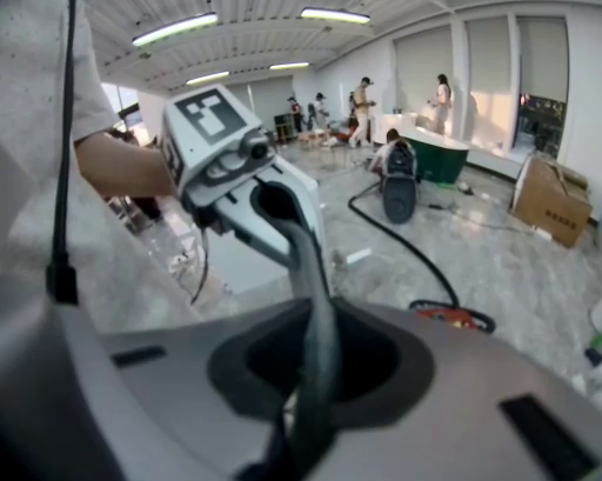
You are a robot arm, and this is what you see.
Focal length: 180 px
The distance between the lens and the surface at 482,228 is 111.7 centimeters.
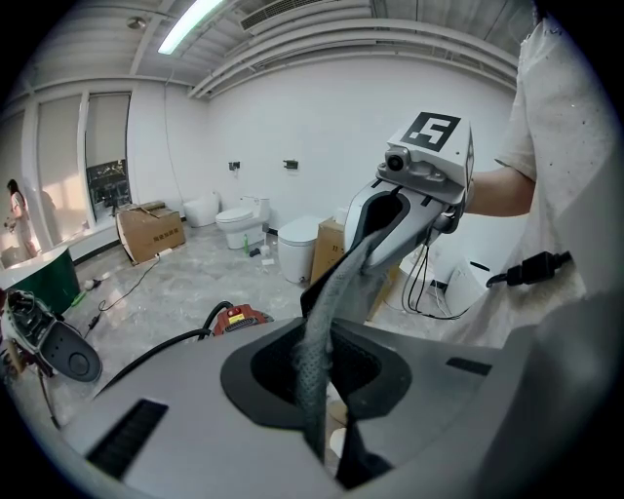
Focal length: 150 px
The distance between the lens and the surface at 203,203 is 225.7 centimeters.
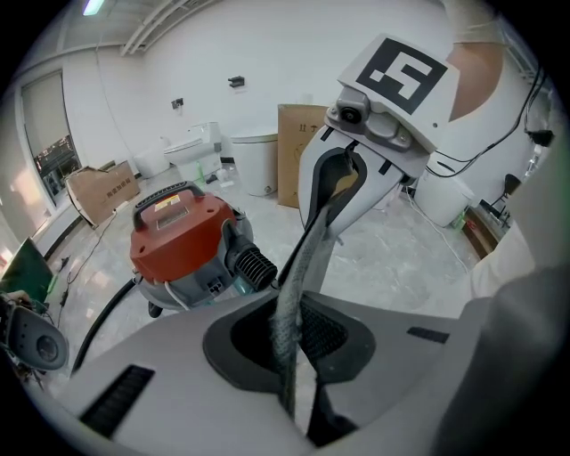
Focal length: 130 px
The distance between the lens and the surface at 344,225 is 12.0 centimeters.
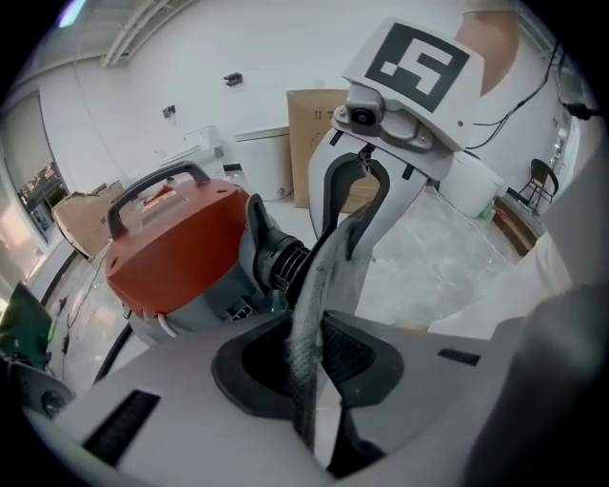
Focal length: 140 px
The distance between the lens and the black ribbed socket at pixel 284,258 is 13.2 centimeters.
